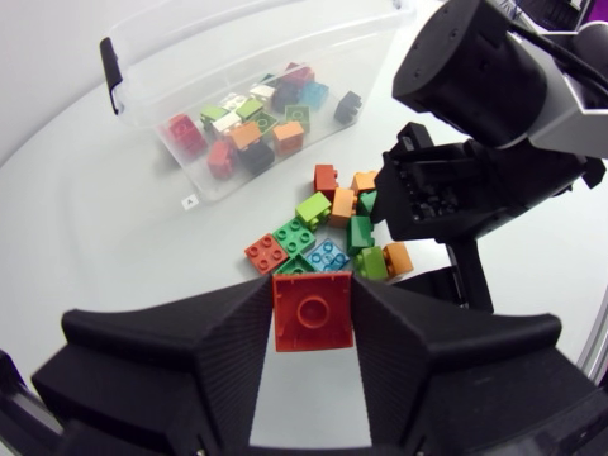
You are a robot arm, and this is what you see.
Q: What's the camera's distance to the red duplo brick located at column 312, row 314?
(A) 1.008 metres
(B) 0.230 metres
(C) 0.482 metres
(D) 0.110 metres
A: D
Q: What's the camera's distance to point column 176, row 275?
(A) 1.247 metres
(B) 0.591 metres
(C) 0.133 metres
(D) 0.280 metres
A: D
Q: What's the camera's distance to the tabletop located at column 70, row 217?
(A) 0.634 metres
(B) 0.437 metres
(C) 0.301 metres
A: C
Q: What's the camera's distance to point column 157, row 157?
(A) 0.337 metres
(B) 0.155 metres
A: A
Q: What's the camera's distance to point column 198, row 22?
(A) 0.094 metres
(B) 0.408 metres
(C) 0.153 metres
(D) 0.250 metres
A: D
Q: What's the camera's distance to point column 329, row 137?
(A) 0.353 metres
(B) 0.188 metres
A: A
